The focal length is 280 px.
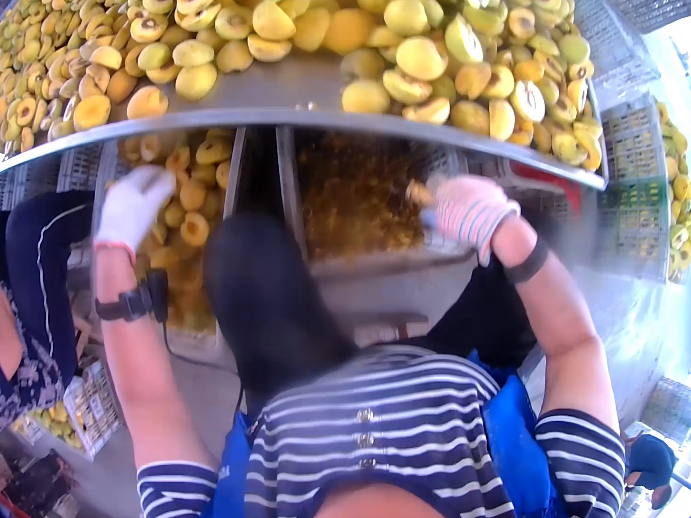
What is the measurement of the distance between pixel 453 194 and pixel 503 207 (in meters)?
0.066

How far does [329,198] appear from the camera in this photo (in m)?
0.737

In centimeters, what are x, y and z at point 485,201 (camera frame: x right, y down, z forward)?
(16.6, -6.7, 29.9)

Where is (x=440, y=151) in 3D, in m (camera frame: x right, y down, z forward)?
(0.215, -0.243, 0.583)

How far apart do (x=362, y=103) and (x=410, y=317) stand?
2.115 ft

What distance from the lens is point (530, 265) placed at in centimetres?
27.9

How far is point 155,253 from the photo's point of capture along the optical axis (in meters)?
0.470

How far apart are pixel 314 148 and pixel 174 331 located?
1.943ft

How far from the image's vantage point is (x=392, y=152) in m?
0.747

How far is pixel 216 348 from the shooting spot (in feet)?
1.727

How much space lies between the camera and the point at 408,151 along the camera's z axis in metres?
0.749

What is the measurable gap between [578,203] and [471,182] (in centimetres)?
65.1

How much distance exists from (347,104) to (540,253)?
0.313 m

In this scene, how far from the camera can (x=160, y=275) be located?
0.313 m

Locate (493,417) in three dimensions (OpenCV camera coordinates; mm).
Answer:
(127, 138, 191)

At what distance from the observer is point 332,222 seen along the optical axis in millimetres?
739

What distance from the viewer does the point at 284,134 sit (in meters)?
0.483
